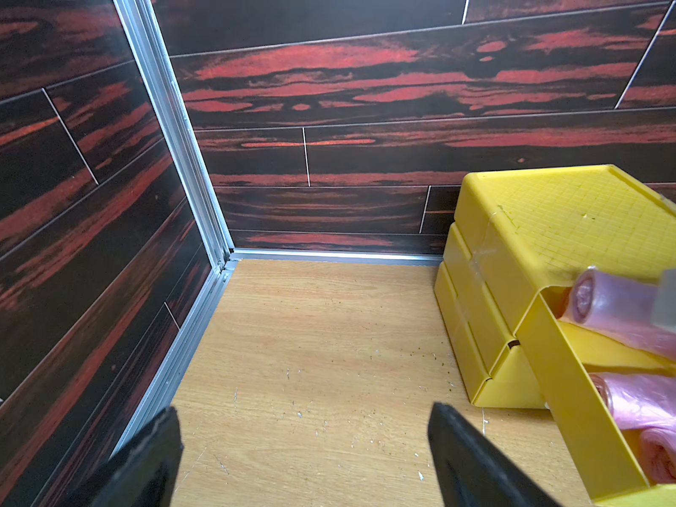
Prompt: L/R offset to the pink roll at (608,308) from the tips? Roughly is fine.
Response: Right by 25 cm.

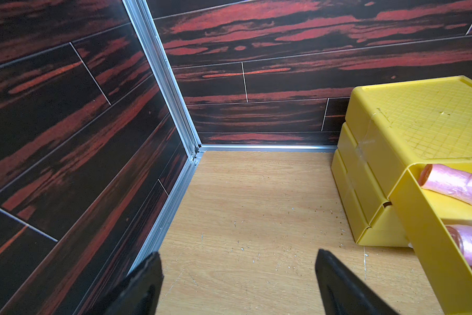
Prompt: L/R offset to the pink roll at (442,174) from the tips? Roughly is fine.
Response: Right by 27 cm.

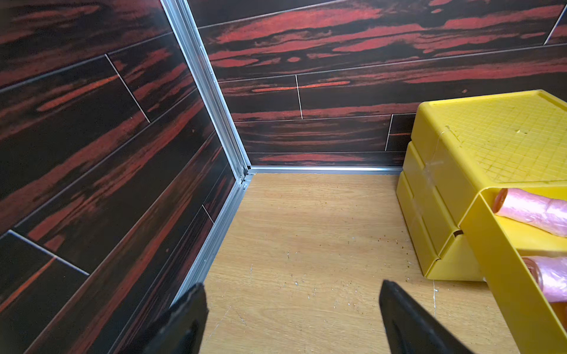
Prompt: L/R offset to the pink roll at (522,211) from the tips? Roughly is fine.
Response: Right by 27 cm.

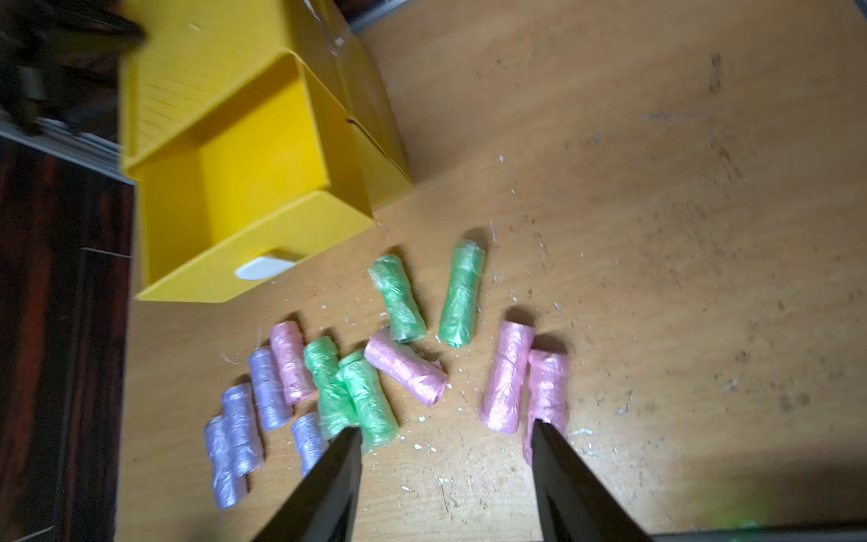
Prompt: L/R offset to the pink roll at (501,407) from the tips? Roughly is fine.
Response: Right by 6 cm.

